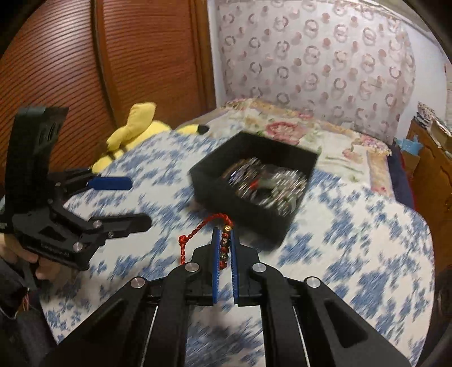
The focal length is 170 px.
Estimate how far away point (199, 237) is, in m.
0.202
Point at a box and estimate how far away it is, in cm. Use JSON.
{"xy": [214, 192], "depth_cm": 19.4}
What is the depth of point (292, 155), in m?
0.241
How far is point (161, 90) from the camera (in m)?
0.874
